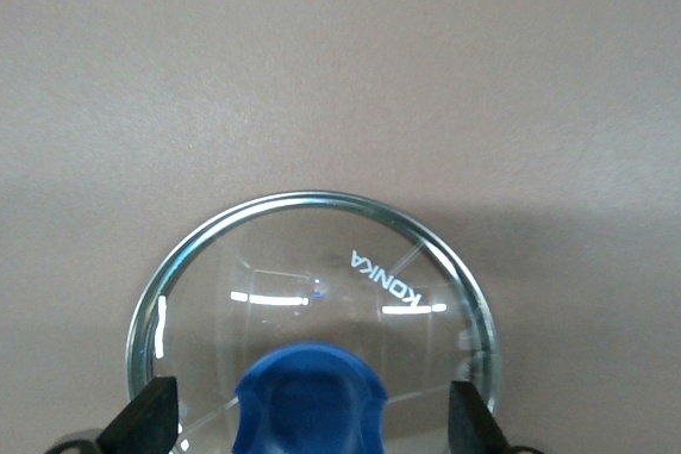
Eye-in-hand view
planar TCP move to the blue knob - left: 0.2 cm and down: 0.6 cm
